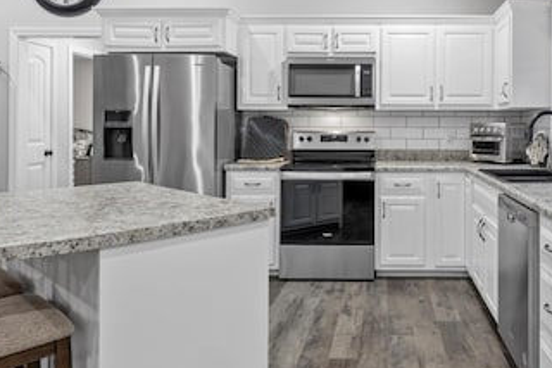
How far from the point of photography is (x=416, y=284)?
3700 mm

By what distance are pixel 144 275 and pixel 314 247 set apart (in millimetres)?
2388

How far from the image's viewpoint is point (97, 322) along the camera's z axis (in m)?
1.57

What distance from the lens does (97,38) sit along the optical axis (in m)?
4.80

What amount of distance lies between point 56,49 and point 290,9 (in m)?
2.50

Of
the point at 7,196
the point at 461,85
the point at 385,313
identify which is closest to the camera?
the point at 7,196

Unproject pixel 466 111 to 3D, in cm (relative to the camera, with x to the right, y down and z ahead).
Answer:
(169, -64, 395)

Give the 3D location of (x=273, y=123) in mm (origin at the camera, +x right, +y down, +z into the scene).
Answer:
(5, -564, 4419)

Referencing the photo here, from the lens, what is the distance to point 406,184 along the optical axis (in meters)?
3.71

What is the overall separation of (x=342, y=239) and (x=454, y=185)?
987mm

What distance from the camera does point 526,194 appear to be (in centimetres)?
201

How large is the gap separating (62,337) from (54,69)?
4.31 meters

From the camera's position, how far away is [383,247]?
150 inches

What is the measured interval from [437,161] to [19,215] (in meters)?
3.26

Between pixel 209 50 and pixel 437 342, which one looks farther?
pixel 209 50

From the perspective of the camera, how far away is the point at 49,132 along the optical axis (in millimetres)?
5271

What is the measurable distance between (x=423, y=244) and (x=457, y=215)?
1.18ft

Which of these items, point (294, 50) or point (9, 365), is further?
point (294, 50)

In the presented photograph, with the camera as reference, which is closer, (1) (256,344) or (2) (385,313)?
(1) (256,344)

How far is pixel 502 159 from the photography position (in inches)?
137

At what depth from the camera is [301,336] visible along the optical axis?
2.94m

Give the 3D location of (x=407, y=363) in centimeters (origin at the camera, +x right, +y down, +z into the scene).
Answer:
(70, 92, 250)

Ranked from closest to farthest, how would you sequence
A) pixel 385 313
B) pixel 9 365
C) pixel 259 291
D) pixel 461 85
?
pixel 9 365, pixel 259 291, pixel 385 313, pixel 461 85
